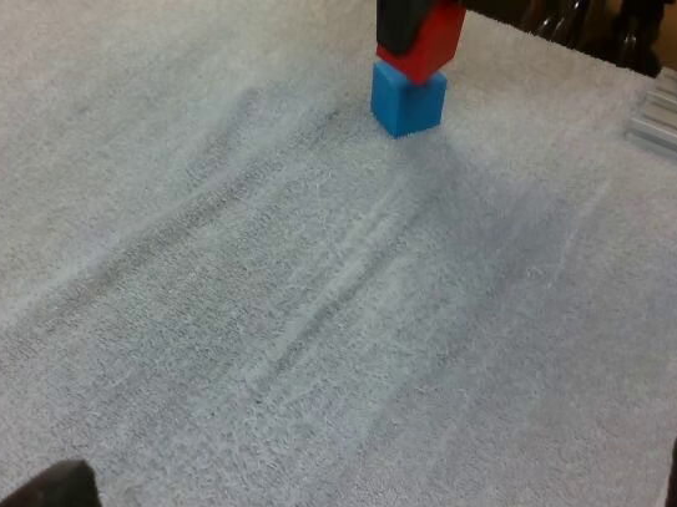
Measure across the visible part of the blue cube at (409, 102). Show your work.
Real span ≈ 5.2 cm
Edges: (371, 96), (441, 108)
Span in the image = √((441 - 371)² + (108 - 96)²) = 71 px
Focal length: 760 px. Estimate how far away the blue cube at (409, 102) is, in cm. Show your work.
Distance from the camera = focal length · real span / span in the image = 760 · 5.2 / 71 = 55.7 cm
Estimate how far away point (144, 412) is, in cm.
41.4
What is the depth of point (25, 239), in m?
0.487
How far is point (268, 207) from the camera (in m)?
0.512
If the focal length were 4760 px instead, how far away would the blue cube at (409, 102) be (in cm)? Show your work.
Distance from the camera = focal length · real span / span in the image = 4760 · 5.2 / 71 = 348.6 cm
